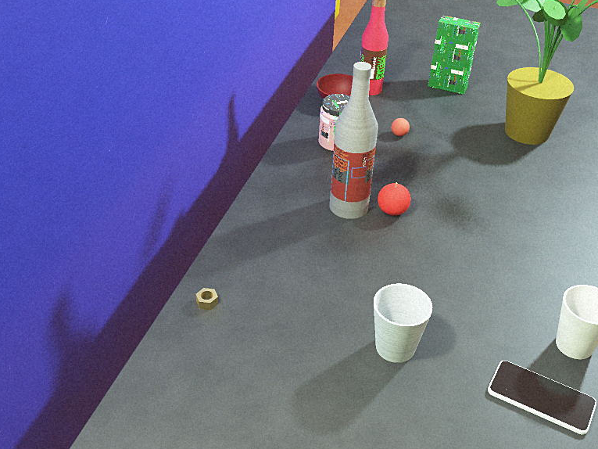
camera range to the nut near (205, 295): 4.0 feet
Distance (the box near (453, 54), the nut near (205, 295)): 2.9 feet
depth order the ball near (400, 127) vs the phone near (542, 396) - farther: the ball
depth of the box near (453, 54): 5.7 feet
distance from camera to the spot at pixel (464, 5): 7.2 feet
